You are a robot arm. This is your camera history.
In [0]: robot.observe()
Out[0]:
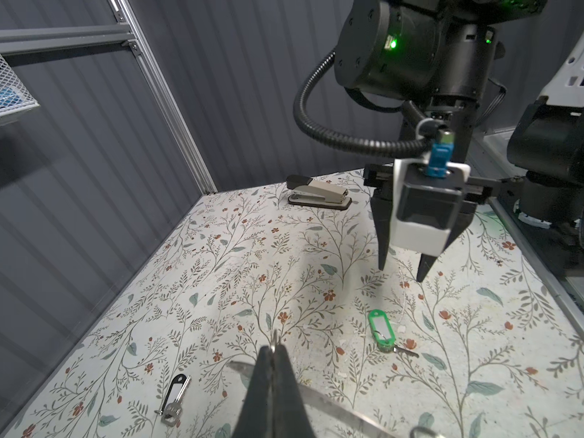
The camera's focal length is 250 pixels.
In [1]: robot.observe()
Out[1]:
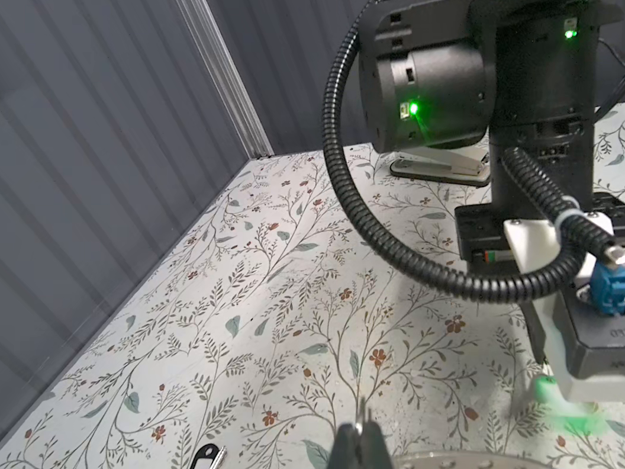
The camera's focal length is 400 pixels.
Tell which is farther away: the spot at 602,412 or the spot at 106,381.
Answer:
the spot at 106,381
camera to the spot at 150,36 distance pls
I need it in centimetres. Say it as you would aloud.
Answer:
sixty-eight centimetres
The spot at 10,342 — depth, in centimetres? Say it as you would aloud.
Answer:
fifty-two centimetres
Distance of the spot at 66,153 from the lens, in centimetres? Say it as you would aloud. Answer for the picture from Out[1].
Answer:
fifty-seven centimetres
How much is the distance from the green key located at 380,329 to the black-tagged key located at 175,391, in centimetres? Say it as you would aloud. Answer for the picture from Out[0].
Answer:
twenty-eight centimetres
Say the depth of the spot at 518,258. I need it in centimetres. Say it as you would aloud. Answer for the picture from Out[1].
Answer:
twenty centimetres
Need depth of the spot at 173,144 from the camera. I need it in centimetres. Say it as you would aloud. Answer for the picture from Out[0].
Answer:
seventy-four centimetres
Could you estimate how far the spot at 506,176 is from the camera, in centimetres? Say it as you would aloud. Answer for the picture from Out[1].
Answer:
twenty-two centimetres
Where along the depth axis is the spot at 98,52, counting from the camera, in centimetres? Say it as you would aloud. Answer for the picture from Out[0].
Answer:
fifty-four centimetres
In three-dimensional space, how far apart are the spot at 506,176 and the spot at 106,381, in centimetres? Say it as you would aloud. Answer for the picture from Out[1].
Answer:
forty-seven centimetres
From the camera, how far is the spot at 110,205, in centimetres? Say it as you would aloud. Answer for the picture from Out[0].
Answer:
fifty-four centimetres
